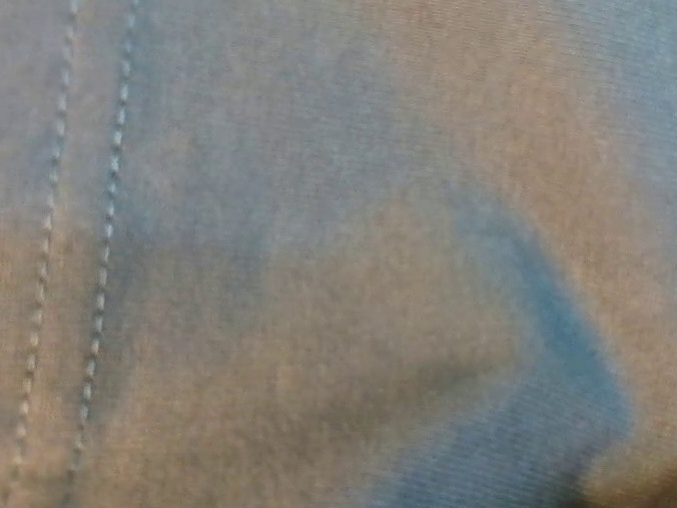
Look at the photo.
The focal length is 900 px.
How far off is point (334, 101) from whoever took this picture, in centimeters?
The distance from the camera to point (334, 101) is 10.8 cm.
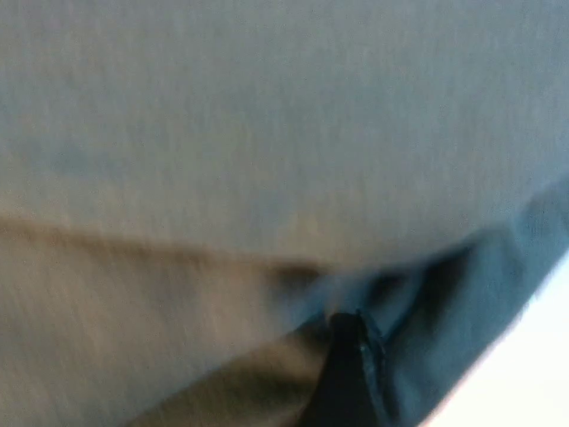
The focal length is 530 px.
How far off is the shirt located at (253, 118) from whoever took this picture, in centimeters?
The distance from the camera to the shirt located at (253, 118) is 10.8 cm.
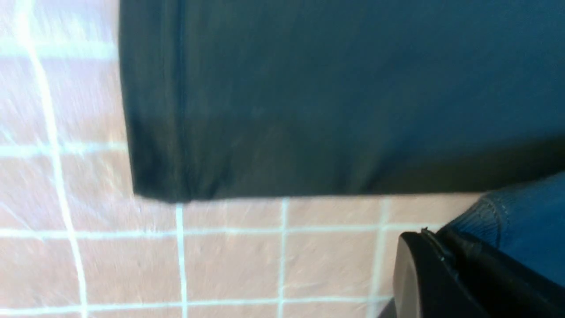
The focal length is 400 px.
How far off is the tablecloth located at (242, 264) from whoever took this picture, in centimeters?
The distance from the camera to the tablecloth located at (242, 264) is 19.4 cm.
